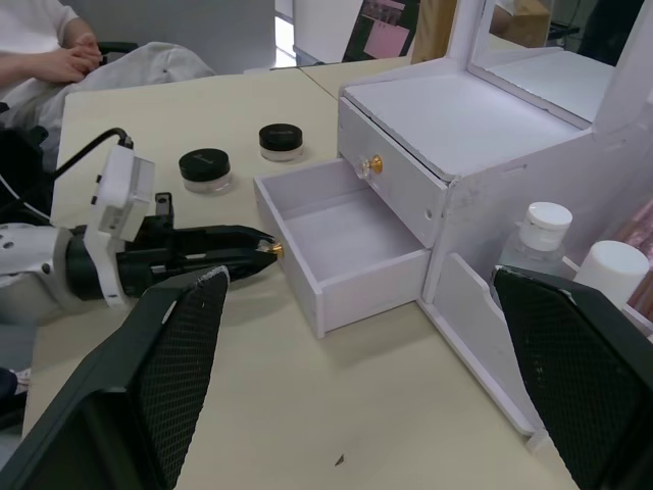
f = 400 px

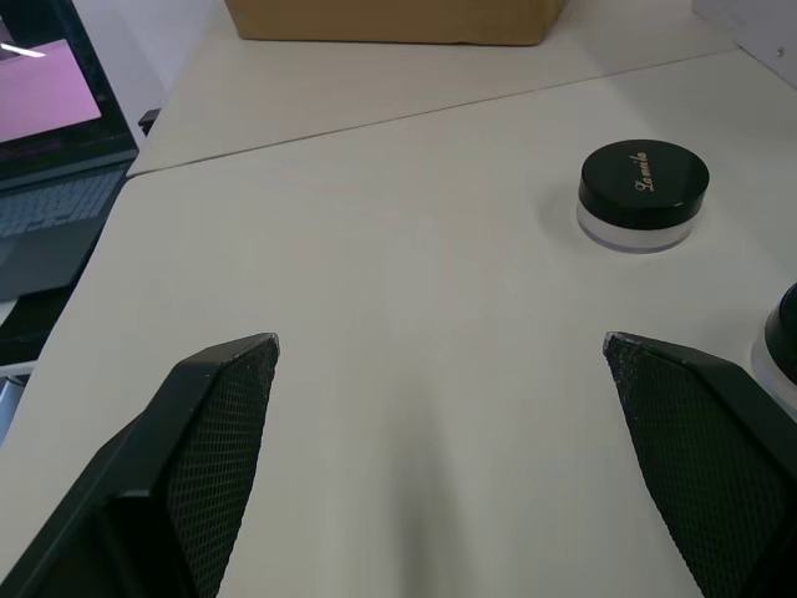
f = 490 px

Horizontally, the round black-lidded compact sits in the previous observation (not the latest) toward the left.
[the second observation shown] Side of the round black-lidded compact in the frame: right.
